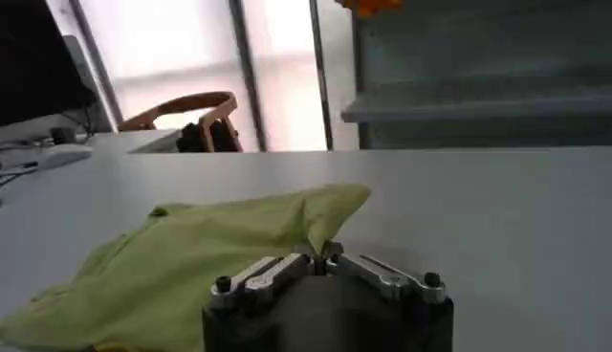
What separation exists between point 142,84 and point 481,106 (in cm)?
208.9

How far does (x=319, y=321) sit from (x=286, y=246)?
0.395 feet

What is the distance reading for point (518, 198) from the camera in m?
0.32

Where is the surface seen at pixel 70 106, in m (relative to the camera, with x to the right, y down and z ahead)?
(-0.736, -0.232, 0.963)

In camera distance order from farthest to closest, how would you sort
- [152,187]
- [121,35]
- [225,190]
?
[121,35], [152,187], [225,190]

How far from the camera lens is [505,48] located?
111.8 cm

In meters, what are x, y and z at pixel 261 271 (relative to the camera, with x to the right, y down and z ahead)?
(-0.024, 0.043, 0.154)

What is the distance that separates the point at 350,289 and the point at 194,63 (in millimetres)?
2056

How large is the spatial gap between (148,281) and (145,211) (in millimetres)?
239

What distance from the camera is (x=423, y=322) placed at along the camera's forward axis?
0.13 m

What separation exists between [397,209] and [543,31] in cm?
113.9

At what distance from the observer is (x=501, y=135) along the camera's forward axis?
1209mm

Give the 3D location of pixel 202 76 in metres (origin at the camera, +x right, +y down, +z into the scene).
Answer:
(-0.658, -0.647, 1.930)

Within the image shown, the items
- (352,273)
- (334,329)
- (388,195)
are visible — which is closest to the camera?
(334,329)

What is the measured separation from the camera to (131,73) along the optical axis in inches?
83.70

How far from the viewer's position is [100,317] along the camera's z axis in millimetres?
209

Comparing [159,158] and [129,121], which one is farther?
[129,121]

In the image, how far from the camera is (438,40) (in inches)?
46.48

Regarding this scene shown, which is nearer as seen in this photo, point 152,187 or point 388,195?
point 388,195

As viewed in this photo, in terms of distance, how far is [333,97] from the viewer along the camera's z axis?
5.259ft

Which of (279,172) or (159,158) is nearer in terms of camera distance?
(279,172)

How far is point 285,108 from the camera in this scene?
1787 mm

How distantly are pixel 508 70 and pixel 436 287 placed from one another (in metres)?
1.29
